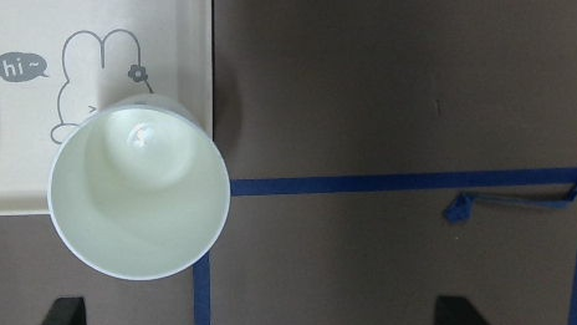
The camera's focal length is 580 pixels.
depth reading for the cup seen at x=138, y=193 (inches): 13
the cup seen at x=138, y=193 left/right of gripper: left
